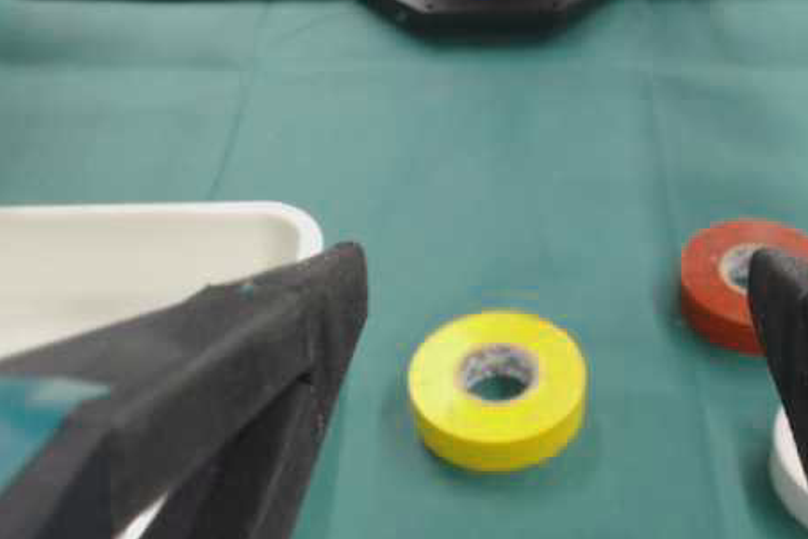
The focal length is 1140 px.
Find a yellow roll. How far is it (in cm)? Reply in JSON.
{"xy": [514, 348], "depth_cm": 49.6}
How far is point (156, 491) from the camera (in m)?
0.095
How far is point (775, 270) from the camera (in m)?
0.155
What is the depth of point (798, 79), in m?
0.705
